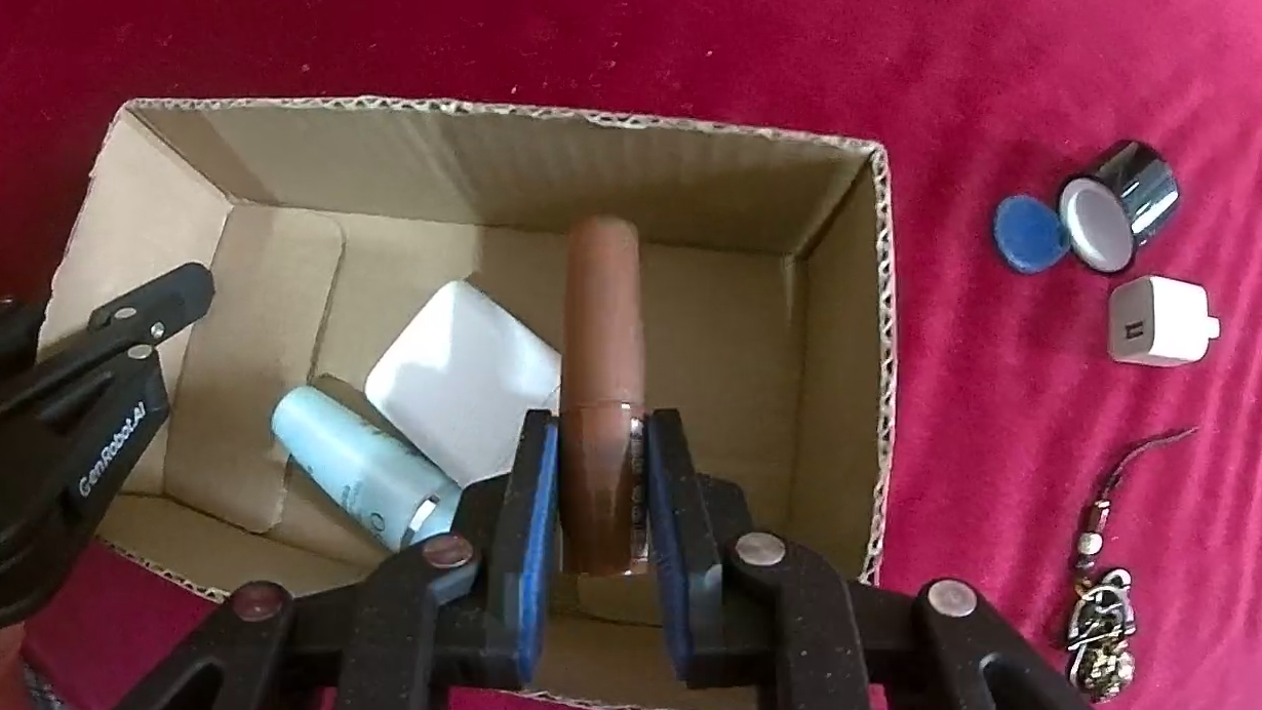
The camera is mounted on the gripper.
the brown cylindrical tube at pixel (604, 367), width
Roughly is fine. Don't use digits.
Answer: Sixteen millimetres.
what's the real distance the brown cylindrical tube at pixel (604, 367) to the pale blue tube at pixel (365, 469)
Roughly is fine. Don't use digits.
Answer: Eighty millimetres.
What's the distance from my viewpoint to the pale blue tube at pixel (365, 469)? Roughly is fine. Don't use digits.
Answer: One hundred fifty-one millimetres.
